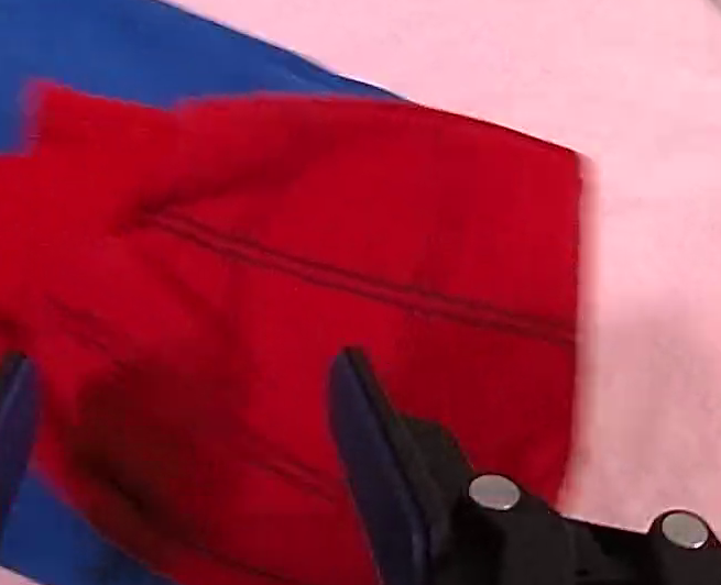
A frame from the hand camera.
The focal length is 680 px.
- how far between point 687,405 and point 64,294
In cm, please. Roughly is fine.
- 20 centimeters
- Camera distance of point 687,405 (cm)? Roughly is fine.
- 21 centimeters
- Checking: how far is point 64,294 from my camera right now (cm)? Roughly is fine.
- 16 centimeters
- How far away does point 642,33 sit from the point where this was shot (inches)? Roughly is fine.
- 12 inches
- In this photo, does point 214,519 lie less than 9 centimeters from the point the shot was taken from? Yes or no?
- no
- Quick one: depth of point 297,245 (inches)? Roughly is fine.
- 7 inches
